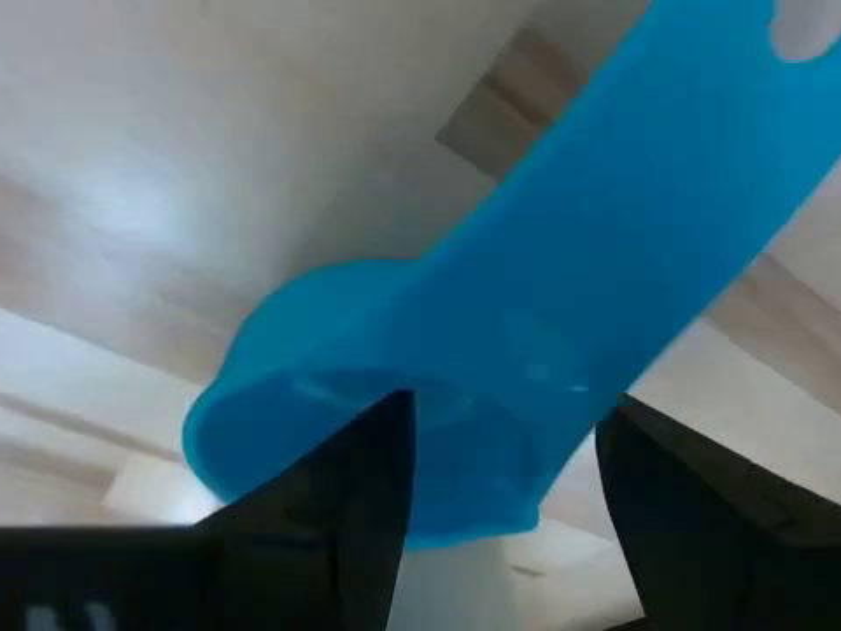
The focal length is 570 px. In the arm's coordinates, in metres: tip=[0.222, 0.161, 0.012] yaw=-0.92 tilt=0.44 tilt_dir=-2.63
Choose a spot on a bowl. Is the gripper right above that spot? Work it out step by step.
Bowl: at (466, 412)
Spot straight below the gripper: (511, 417)
Gap right in the image ≈ -0.009 m
Gap up in the image ≈ 0.002 m
Image right, in the arm's axes = (cos(yaw), sin(yaw)) = (cos(-0.92), sin(-0.92)) = (0.606, -0.796)
Image up, in the arm's axes = (-sin(yaw), cos(yaw)) = (0.796, 0.606)
Move = gap right × image right + gap up × image up = -0.009 × (0.606, -0.796) + 0.002 × (0.796, 0.606) = (-0.004, 0.008) m
Goal = tip + move = (0.222, 0.161) + (-0.004, 0.008) = (0.218, 0.169) m
Distance to move = √((-0.004)² + 0.008²) = 0.009 m
Lined up (within 0.02 m)? 0.009 < 0.02, so yes
